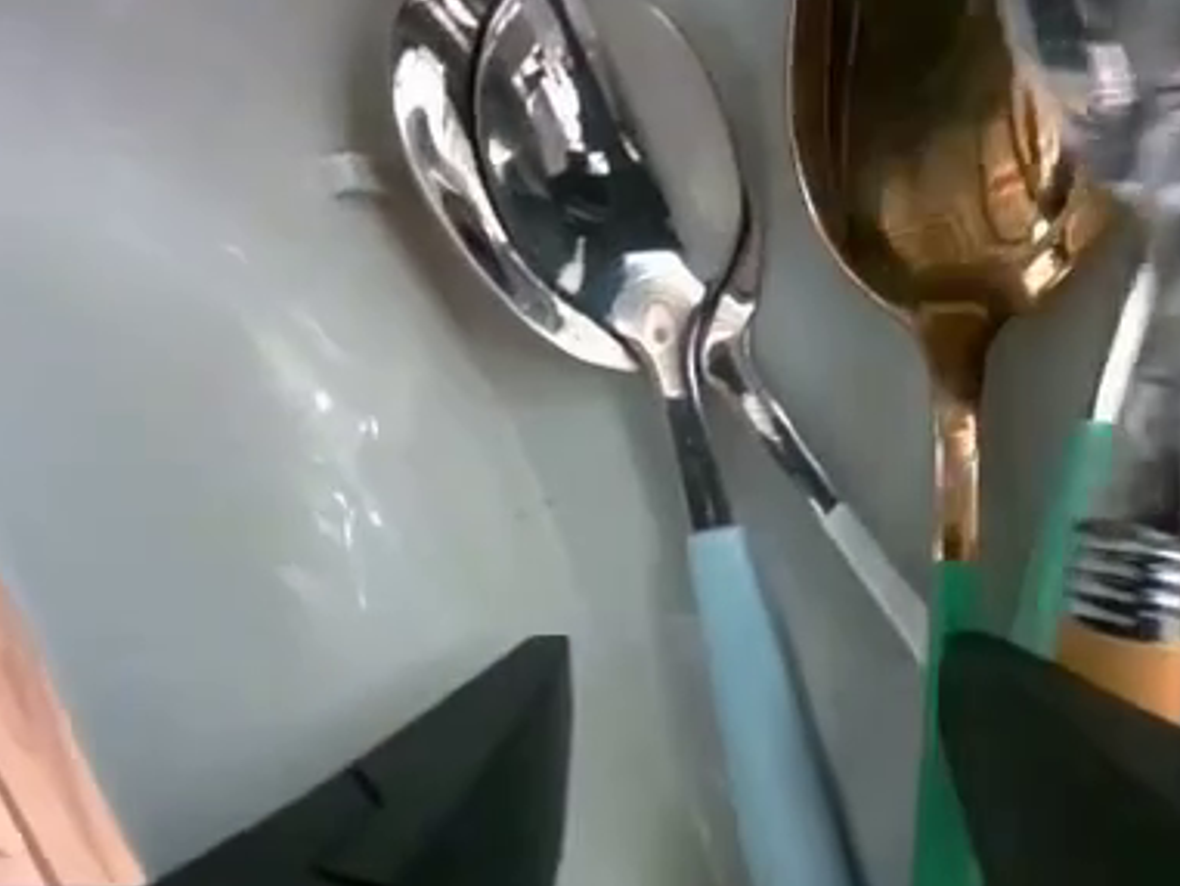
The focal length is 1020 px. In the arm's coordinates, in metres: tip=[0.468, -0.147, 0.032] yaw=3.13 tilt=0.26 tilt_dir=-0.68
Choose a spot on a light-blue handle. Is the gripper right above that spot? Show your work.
Light-blue handle: pixel (707, 556)
Where the gripper would land: (807, 617)
Offset right in the image ≈ -0.012 m
Offset up in the image ≈ 0.009 m
Image right, in the arm's axes = (cos(yaw), sin(yaw)) = (cos(3.13), sin(3.13)) = (-1.000, 0.012)
Image up, in the arm's axes = (-sin(yaw), cos(yaw)) = (-0.012, -1.000)
Move = offset right * image right + offset up * image up = -0.012 * (-1.000, 0.012) + 0.009 * (-0.012, -1.000) = (0.012, -0.009) m
Target = tip + move = (0.468, -0.147) + (0.012, -0.009) = (0.480, -0.156) m
Distance to move = sqrt(0.012^2 + (-0.009)^2) = 0.015 m
Lined up (within 0.02 m)? 0.015 < 0.02, so yes
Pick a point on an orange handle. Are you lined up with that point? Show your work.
Orange handle: pixel (1156, 404)
Where the gripper would land: (807, 617)
Offset right in the image ≈ 0.037 m
Offset up in the image ≈ 0.030 m
Image right, in the arm's axes = (cos(yaw), sin(yaw)) = (cos(3.13), sin(3.13)) = (-1.000, 0.012)
Image up, in the arm's axes = (-sin(yaw), cos(yaw)) = (-0.012, -1.000)
Move = offset right * image right + offset up * image up = 0.037 * (-1.000, 0.012) + 0.030 * (-0.012, -1.000) = (-0.037, -0.030) m
Target = tip + move = (0.468, -0.147) + (-0.037, -0.030) = (0.431, -0.177) m
Distance to move = sqrt((-0.037)^2 + (-0.030)^2) = 0.048 m
Lined up (within 0.02 m)? 0.048 >= 0.02, so no
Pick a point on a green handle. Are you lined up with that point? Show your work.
Green handle: pixel (949, 710)
Where the gripper would land: (807, 617)
Offset right in the image ≈ 0.017 m
Offset up in the image ≈ -0.002 m
Image right, in the arm's axes = (cos(yaw), sin(yaw)) = (cos(3.13), sin(3.13)) = (-1.000, 0.012)
Image up, in the arm's axes = (-sin(yaw), cos(yaw)) = (-0.012, -1.000)
Move = offset right * image right + offset up * image up = 0.017 * (-1.000, 0.012) + (-0.002) * (-0.012, -1.000) = (-0.017, 0.002) m
Target = tip + move = (0.468, -0.147) + (-0.017, 0.002) = (0.451, -0.145) m
Distance to move = sqrt((-0.017)^2 + 0.002^2) = 0.017 m
Lined up (within 0.02 m)? 0.017 < 0.02, so yes
